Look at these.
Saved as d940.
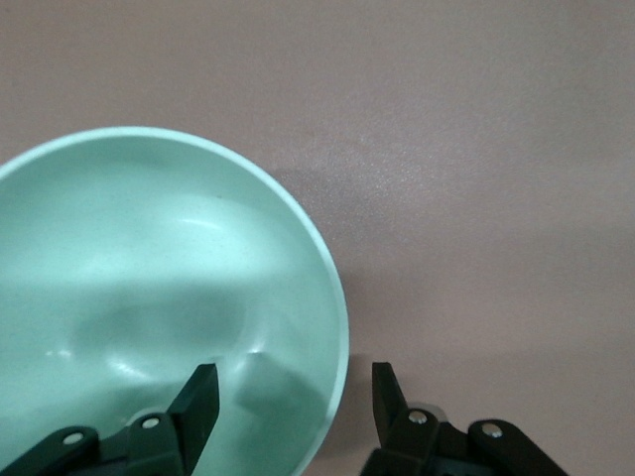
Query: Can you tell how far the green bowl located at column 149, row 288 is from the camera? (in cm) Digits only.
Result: 15.8
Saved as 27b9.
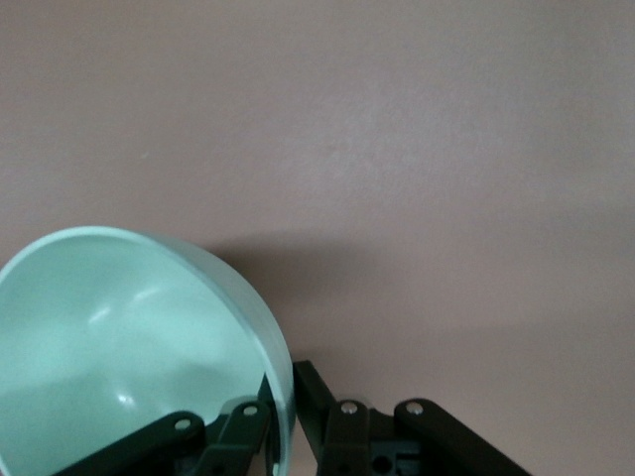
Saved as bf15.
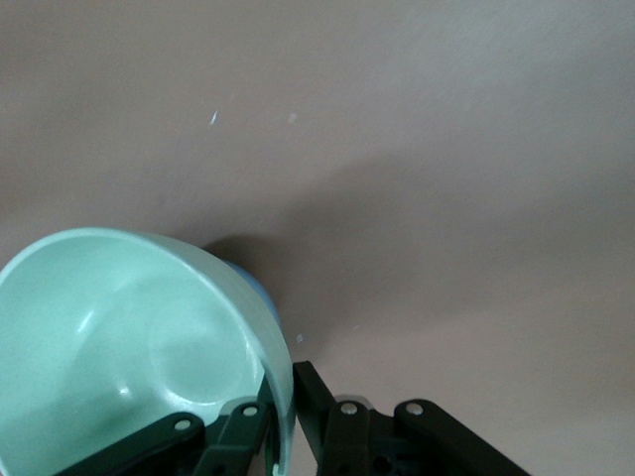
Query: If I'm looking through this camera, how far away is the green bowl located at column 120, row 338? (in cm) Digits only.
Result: 17.4
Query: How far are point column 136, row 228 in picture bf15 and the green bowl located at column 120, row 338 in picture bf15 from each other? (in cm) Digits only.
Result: 14.4
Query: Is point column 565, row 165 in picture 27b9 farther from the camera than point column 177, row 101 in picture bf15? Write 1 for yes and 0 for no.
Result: 0
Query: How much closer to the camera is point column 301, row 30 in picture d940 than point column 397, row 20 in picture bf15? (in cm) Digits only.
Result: 7.8
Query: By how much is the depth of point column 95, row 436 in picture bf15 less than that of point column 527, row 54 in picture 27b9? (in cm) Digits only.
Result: 3.6
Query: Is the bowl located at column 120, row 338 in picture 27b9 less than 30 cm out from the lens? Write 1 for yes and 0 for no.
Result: 1
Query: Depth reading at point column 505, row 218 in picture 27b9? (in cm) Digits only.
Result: 20.5
